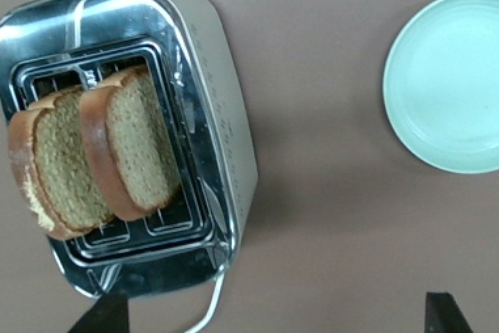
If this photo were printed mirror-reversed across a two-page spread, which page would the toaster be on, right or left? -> Right
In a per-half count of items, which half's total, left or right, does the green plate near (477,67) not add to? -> Left
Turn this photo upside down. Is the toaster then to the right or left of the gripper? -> Right
